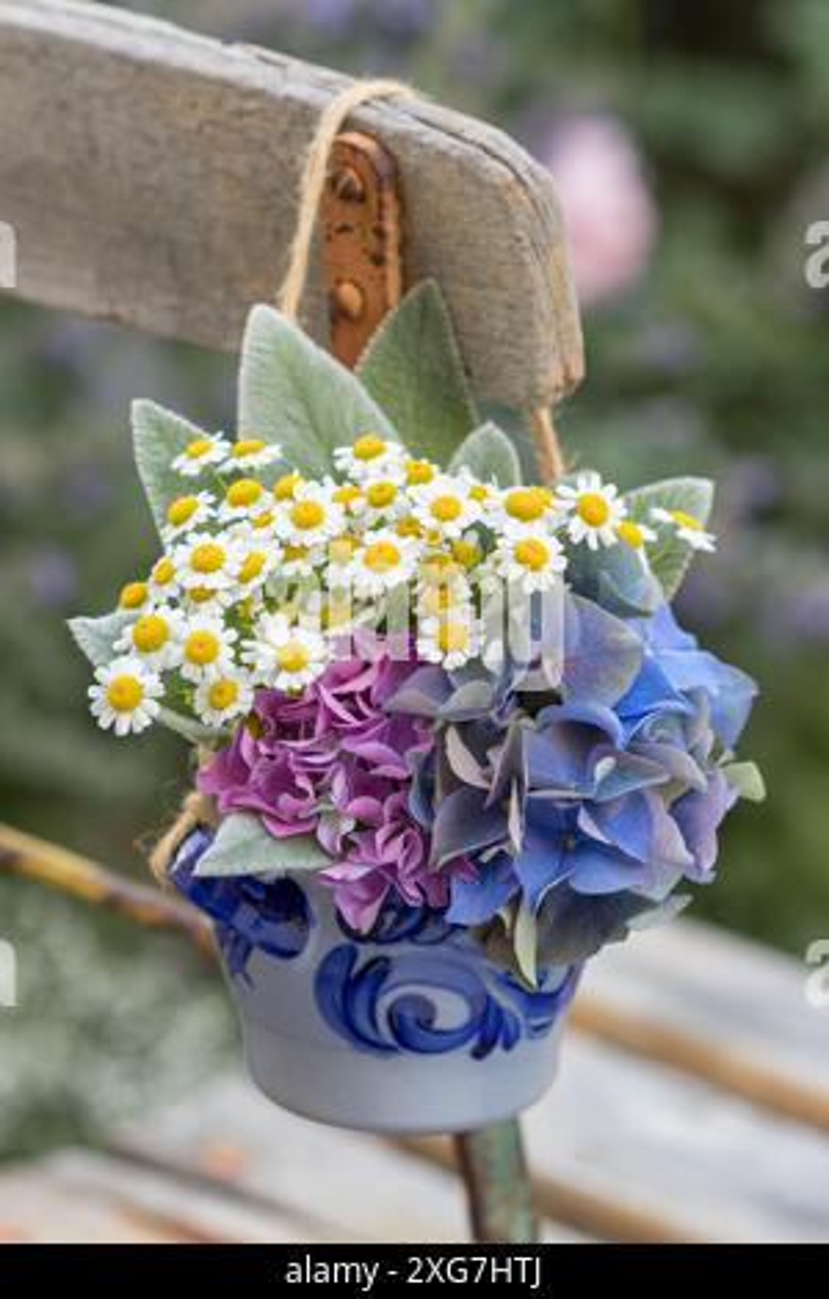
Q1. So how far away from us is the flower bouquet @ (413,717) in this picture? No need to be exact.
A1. 1.04 meters from the camera.

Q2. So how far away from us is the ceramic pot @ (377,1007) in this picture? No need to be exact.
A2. 1.09 meters from the camera.

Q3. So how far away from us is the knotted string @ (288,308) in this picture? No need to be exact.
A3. 1.12 meters from the camera.

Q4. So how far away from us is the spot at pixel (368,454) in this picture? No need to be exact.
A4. 1.06 meters from the camera.

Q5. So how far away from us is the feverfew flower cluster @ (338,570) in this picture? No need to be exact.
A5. 1.03 meters from the camera.

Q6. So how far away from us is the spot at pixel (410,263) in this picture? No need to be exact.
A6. 1.14 meters from the camera.

